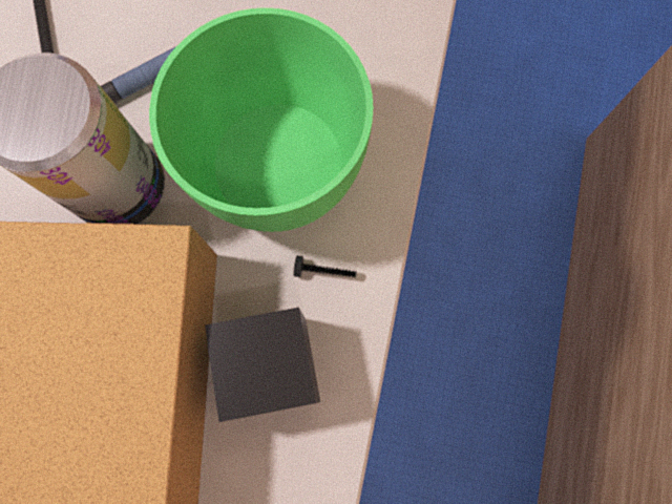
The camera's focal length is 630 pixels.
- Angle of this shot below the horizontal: 77 degrees
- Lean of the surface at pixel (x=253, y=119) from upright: 90 degrees
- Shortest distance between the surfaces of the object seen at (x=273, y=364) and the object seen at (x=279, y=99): 2 inches
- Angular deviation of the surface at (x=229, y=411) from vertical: 90 degrees
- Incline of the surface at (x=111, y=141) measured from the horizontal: 90 degrees
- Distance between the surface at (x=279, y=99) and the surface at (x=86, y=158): 6 inches
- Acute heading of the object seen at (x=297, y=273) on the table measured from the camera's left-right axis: 8 degrees
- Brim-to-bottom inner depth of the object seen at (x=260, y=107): 3 inches
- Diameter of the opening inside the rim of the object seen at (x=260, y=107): 5 inches
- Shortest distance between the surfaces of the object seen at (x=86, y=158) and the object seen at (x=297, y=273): 4 inches
